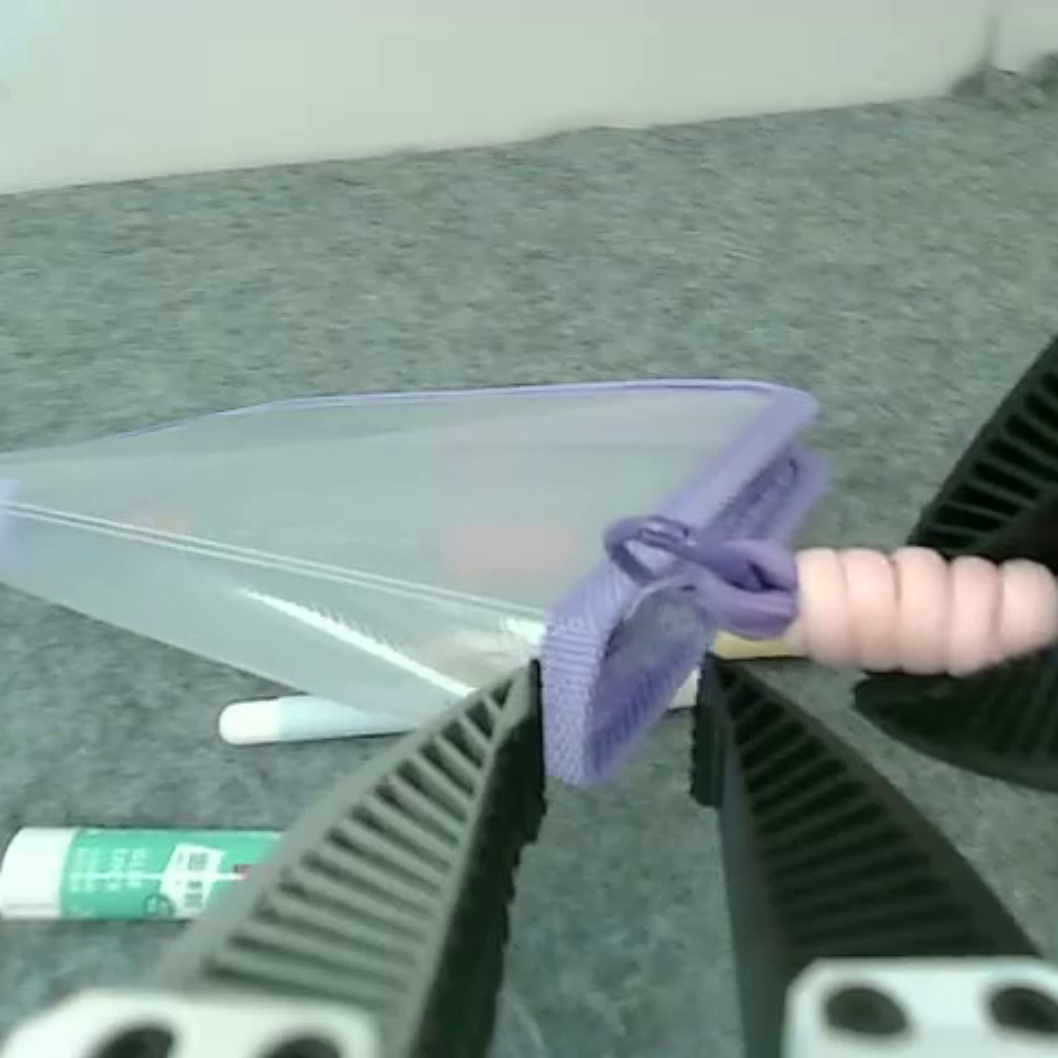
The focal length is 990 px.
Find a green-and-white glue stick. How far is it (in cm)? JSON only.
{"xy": [137, 871], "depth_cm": 21.9}
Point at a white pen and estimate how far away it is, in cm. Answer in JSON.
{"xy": [307, 715], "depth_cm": 26.4}
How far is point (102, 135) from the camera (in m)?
0.413
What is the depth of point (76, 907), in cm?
21.6
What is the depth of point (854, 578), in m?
0.129
